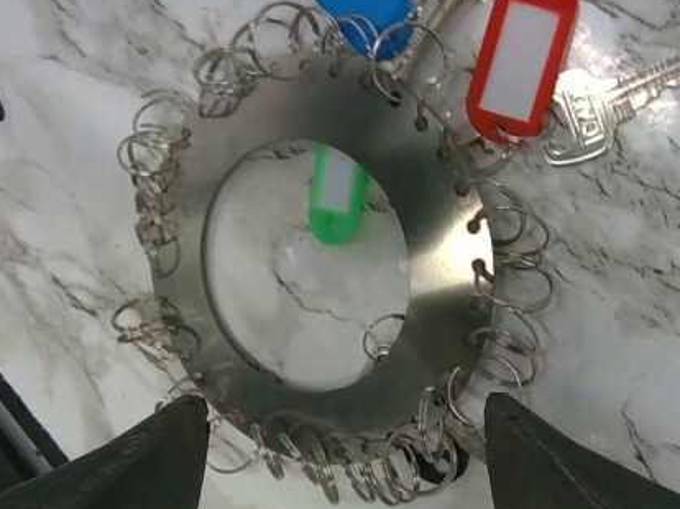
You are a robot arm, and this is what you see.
Question: Roughly how long would you say the green tag is?
Answer: 0.030 m

Question: What's the camera depth reading for the red-tagged key?
Answer: 0.176 m

Question: For this image, determine the depth of the green tag.
Answer: 0.211 m

